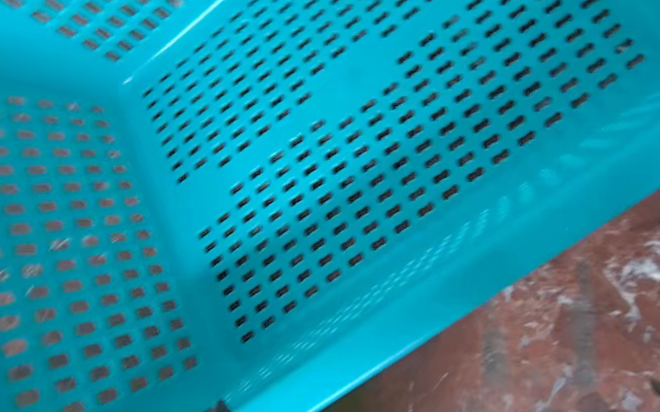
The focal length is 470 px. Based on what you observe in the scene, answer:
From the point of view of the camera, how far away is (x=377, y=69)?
25.8 cm

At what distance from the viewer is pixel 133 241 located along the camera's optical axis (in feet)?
0.98

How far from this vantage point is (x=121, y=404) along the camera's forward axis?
0.25 metres

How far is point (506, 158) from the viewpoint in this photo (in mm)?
224

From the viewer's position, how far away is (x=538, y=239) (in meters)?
0.12

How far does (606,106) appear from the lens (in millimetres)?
200

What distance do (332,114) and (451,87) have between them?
69 millimetres

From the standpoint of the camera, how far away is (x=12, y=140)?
11.15 inches

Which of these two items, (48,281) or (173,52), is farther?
(173,52)

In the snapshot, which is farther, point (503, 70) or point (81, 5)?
point (81, 5)

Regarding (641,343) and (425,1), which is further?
(425,1)

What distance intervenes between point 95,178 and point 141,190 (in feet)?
0.08

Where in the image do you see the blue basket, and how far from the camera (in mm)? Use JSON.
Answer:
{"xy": [359, 65], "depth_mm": 264}

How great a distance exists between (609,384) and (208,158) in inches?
9.70

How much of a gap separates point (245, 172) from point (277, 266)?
5.6 centimetres

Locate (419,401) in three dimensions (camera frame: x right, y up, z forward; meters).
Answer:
(0.046, -0.090, 0.240)

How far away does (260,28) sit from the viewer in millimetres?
299

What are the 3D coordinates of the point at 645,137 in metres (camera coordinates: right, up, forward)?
(0.081, 0.016, 0.107)
